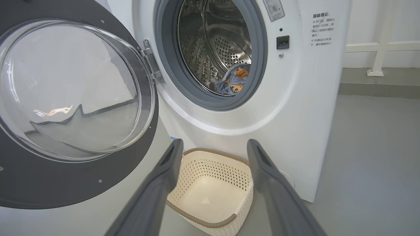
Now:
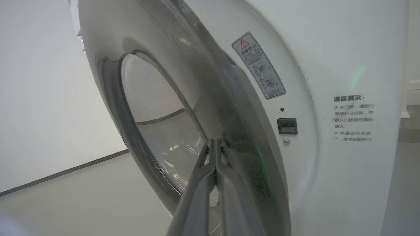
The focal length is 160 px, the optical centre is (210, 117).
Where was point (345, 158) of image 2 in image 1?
[315, 57]
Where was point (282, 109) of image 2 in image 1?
[281, 29]
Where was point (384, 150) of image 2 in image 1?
[337, 48]
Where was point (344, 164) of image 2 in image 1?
[315, 61]
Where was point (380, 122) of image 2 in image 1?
[336, 30]
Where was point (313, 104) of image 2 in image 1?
[301, 21]
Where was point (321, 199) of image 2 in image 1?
[298, 91]
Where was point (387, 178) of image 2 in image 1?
[337, 68]
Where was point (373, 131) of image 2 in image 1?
[332, 36]
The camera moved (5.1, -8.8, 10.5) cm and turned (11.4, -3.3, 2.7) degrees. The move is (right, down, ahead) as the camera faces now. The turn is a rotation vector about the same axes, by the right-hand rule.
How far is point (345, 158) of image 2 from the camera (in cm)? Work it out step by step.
In image 1: (315, 57)
Lens distortion: small
Corrected for the turn = (315, 57) rotated by (-11.4, 3.3, -2.7) degrees = (320, 85)
Shift in y = 85 - 158 = -73 px
Pixels from centre = 85 - 117 = -32 px
Depth = (focal length * move down - pixels from centre * move ahead) / shift = (160 * (-8.8) - (-32) * 10.5) / (-73) = (-1408 - (-336)) / (-73) = -1072 / (-73) = 14.7 cm
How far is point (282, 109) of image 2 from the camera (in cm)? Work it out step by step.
In image 1: (281, 29)
Lens distortion: small
Corrected for the turn = (281, 29) rotated by (-11.4, 3.3, -2.7) degrees = (282, 62)
Shift in y = 62 - 109 = -47 px
Pixels from centre = 62 - 117 = -55 px
Depth = (focal length * move down - pixels from centre * move ahead) / shift = (160 * (-8.8) - (-55) * 10.5) / (-47) = (-1408 - (-577.5)) / (-47) = -830.5 / (-47) = 17.7 cm
